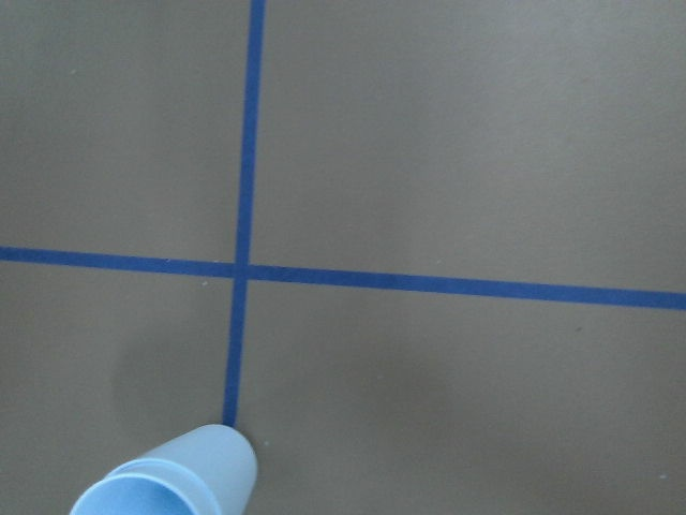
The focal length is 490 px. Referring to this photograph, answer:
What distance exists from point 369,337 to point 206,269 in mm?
117

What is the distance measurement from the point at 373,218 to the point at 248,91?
0.385 ft

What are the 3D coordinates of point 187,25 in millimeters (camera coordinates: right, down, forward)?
(-104, -154, 330)

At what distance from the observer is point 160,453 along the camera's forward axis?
26.0cm

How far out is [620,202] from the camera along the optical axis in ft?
0.963

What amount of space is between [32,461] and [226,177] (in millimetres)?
248

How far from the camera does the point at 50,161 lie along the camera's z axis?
347 mm

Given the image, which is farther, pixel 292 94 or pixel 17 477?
pixel 17 477

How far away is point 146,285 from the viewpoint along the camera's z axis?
0.338 metres

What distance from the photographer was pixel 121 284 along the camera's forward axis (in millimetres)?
341

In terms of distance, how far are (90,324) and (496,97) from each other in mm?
309

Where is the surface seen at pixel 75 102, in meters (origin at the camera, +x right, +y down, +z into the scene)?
(-0.186, -0.107, 0.343)

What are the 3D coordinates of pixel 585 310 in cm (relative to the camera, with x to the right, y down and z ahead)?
(14.6, 3.3, 29.7)

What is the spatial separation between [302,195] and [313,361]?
108mm

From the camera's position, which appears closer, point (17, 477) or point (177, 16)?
point (177, 16)

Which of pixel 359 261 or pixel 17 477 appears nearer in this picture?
pixel 359 261

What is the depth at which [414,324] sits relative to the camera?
31.2 cm

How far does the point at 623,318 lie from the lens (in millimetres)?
295

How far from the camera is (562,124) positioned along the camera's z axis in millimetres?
297

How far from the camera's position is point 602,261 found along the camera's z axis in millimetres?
296

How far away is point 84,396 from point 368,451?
0.201 m
